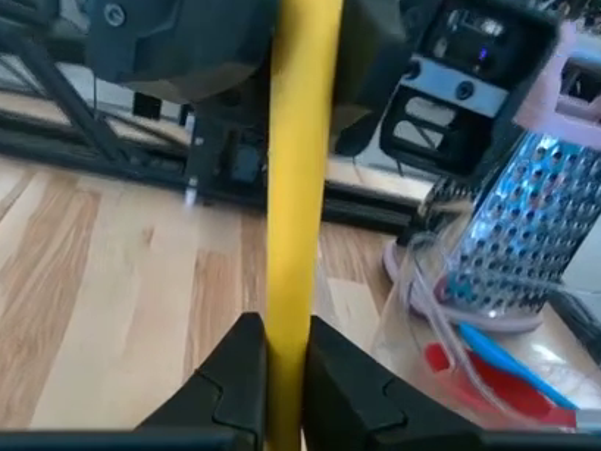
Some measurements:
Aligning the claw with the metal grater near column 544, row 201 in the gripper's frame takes 24.2 cm right and 4.1 cm down.
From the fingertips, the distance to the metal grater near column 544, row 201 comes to 37.4 cm.
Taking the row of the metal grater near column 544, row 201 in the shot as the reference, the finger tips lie below it.
